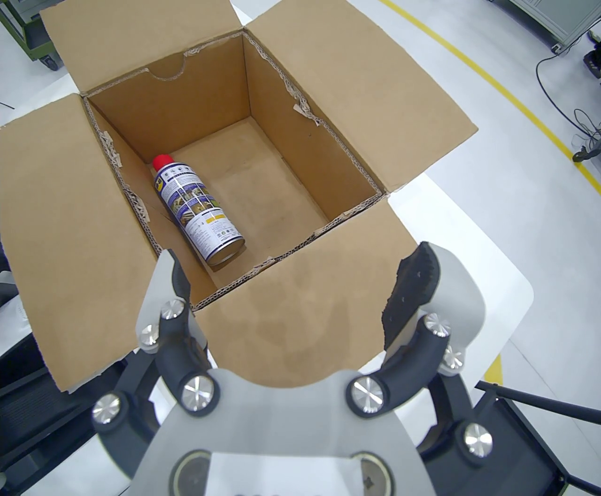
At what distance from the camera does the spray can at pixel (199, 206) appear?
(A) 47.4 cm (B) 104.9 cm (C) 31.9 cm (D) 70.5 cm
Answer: C
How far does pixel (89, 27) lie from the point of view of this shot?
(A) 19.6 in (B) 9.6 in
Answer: B
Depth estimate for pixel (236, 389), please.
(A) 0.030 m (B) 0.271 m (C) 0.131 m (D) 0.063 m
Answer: D
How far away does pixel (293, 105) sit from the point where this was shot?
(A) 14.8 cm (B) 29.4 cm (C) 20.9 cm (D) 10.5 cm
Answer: B
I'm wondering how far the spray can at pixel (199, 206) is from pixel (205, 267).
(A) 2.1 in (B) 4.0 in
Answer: B
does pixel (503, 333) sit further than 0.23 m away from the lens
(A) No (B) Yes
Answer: B
